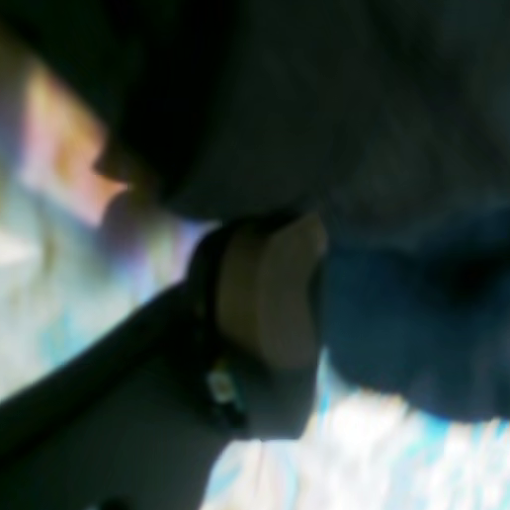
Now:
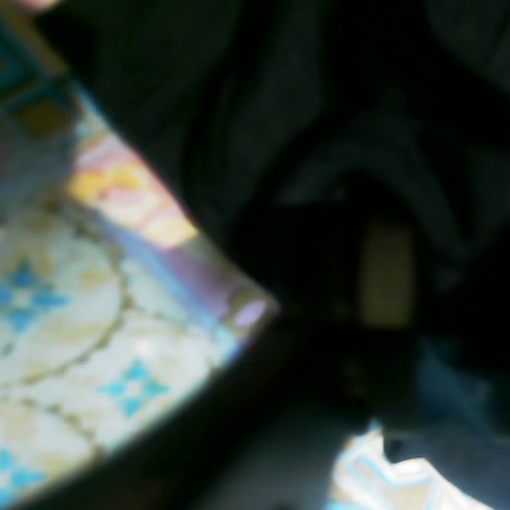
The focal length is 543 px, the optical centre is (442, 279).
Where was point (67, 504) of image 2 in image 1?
on the gripper
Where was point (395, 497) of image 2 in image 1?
hidden
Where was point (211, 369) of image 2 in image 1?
[40, 245]
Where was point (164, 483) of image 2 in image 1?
on the gripper
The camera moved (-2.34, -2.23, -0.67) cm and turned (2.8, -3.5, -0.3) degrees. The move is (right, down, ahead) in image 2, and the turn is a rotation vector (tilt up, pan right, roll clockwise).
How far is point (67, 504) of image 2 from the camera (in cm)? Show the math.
Same point in image 1: it moves with the camera, so can't triangulate
Depth ~ 5.1 cm
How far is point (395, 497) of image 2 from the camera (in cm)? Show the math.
Same point in image 1: hidden, so can't triangulate
Depth ~ 16.5 cm
